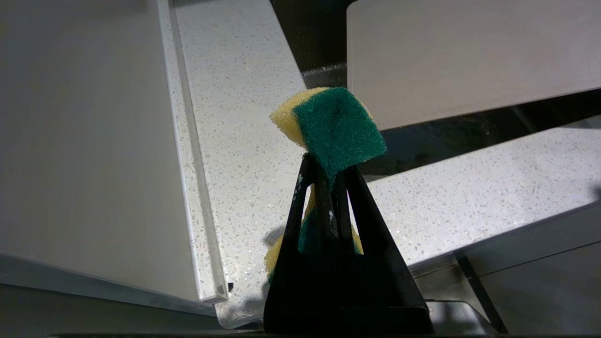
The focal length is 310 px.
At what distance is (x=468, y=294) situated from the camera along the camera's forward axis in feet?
3.512

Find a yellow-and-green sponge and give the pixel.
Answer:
[335, 124]

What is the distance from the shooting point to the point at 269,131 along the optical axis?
1.216 feet

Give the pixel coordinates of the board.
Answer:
(469,56)
